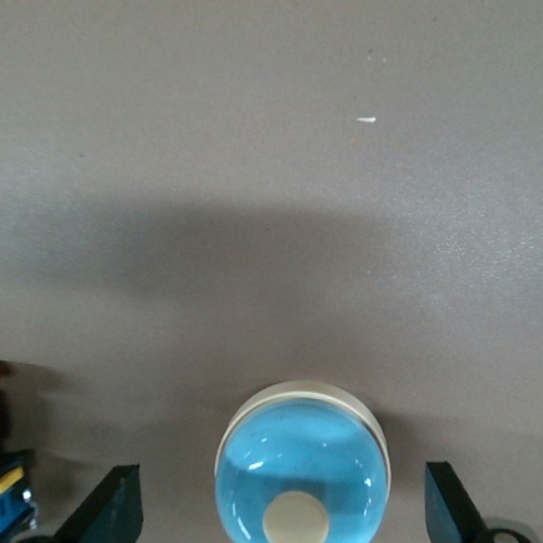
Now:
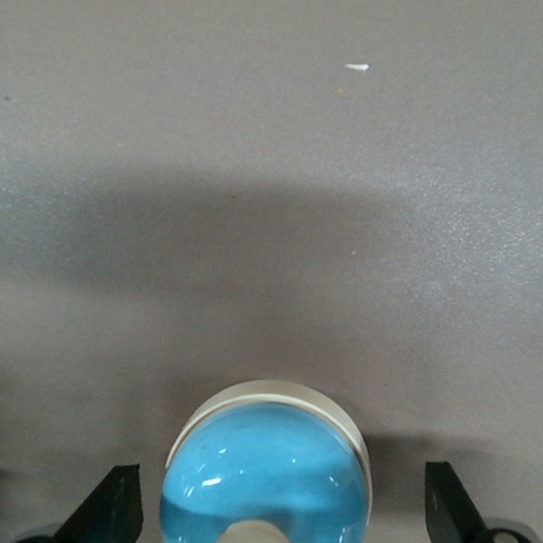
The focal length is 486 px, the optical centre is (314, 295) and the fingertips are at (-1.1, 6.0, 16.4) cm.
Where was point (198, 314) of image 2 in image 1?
[239, 326]
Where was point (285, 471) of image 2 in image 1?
[317, 454]
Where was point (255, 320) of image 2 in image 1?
[287, 330]
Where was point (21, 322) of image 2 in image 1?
[91, 336]
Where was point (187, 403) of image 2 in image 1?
[232, 401]
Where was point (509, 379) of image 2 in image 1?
[504, 374]
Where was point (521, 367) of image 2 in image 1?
[513, 364]
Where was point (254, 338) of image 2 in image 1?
[287, 345]
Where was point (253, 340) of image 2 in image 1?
[286, 347]
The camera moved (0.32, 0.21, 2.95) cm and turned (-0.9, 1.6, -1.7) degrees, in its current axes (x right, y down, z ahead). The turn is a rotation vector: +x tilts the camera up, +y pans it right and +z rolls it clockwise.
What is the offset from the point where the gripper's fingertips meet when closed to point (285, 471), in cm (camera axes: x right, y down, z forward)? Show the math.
In image 1: (317, 454)
Lens distortion: small
With the camera's turn undone = (317, 454) rotated by (0.9, -1.6, 1.7) degrees = (299, 445)
Shift in y = 445 - 471 = -26 px
Pixels from centre = 445 - 295 = 150 px
Depth = (focal length × move down - pixels from centre × move ahead) / shift = (486 × 0.21 - 150 × 2.95) / (-26) = (102.06 - 442.5) / (-26) = -340.44 / (-26) = 13.1 cm
Right of the camera = (x - centre x) × depth / focal length = (285 - 314) × 13.1 / 486 = -0.8 cm
Down from the camera = (y - centre y) × depth / focal length = (471 - 295) × 13.1 / 486 = 4.7 cm
From the fingertips = (right, down, depth) - fingertips = (-0.8, 4.7, 13.1) - (-1.1, 6.0, 16.4) = (0.3, -1.3, -3.3) cm
Is that point where the fingertips would close? maybe
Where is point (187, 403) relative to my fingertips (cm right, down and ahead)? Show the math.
In image 1: (232, 401)
Lens distortion: small
With the camera's turn undone = (232, 401) rotated by (0.9, -1.6, 1.7) degrees = (215, 391)
Shift in x = 215 - 187 = 28 px
Pixels from centre = 215 - 314 = -99 px
Depth = (focal length × move right - pixels from centre × move ahead) / shift = (486 × 0.32 - (-99) × 2.95) / 28 = (155.52 - (-292.05)) / 28 = 447.57 / 28 = 16.0 cm
Right of the camera = (x - centre x) × depth / focal length = (187 - 314) × 16.0 / 486 = -4.2 cm
Down from the camera = (y - centre y) × depth / focal length = (403 - 295) × 16.0 / 486 = 3.6 cm
From the fingertips = (right, down, depth) - fingertips = (-4.2, 3.6, 16.0) - (-1.1, 6.0, 16.4) = (-3.1, -2.4, -0.4) cm
Is that point where the fingertips would close? no
